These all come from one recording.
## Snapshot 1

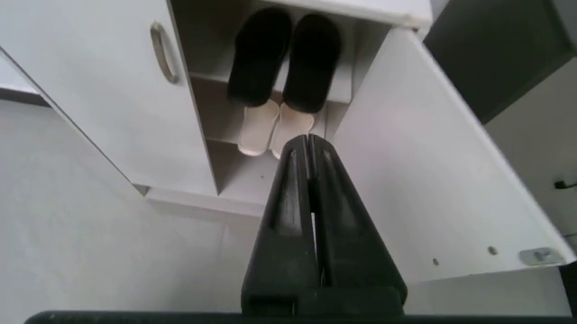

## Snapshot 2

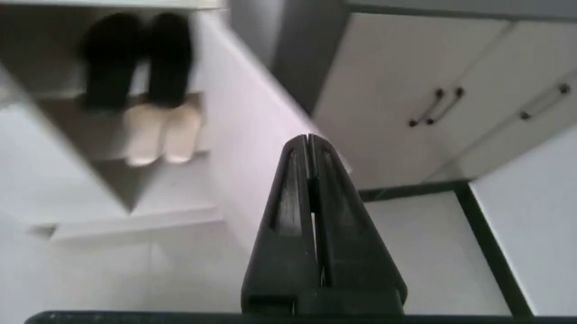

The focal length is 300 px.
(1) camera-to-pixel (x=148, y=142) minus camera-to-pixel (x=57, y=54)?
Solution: 231 millimeters farther.
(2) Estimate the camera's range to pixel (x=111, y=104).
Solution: Looks like 514 millimeters.
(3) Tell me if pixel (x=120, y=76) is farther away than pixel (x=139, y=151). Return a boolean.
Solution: false
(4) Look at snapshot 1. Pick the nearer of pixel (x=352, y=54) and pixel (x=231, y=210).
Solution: Pretty sure it's pixel (x=352, y=54).
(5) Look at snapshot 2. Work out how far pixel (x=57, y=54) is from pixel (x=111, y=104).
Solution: Straight line: 126 millimeters.
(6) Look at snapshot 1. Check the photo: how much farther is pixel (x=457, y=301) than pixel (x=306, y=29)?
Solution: by 394 millimeters
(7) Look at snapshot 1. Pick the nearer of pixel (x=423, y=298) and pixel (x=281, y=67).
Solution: Pixel (x=281, y=67) is nearer.
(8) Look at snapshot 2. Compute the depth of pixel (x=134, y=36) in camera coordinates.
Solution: Depth: 545 millimeters.
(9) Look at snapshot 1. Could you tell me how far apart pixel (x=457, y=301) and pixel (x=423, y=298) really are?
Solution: Roughly 108 millimeters in a straight line.
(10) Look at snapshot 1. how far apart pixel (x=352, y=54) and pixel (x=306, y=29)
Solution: Looks like 98 millimeters.
